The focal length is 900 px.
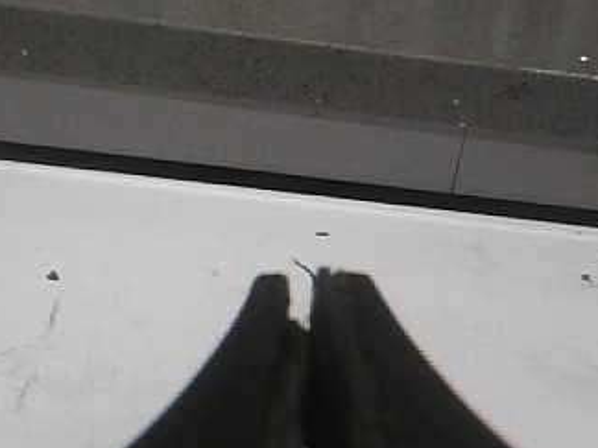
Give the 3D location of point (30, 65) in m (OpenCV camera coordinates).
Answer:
(-0.150, -0.089, 0.504)

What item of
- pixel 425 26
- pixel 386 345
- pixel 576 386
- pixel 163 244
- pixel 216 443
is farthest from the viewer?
pixel 425 26

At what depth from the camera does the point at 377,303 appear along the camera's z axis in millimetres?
111

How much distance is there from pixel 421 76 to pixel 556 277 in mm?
132

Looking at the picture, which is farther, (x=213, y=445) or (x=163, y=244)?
(x=163, y=244)

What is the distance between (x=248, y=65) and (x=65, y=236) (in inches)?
5.30

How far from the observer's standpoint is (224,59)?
49.8 centimetres

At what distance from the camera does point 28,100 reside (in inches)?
20.42

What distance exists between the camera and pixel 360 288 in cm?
11.5

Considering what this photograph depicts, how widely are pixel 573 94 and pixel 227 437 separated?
0.46 metres

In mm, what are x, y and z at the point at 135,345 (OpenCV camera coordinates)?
(-71, 52, 402)

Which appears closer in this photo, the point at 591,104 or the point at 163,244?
the point at 163,244

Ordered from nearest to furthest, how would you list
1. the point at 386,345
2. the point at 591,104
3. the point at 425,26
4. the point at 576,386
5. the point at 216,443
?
the point at 216,443 < the point at 386,345 < the point at 576,386 < the point at 591,104 < the point at 425,26

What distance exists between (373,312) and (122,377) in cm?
29.1

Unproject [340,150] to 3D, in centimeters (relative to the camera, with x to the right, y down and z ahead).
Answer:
(2.5, -4.4, 53.3)

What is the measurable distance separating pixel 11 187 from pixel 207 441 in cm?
45.2

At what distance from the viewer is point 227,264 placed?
46.5 cm

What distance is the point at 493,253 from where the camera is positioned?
50.8 centimetres

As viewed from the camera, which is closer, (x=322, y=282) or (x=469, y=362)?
(x=322, y=282)

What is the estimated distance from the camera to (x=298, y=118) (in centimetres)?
52.1

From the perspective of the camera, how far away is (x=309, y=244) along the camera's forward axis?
49.2 cm

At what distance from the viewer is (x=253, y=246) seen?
48.3 cm

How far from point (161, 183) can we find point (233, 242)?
0.238 ft
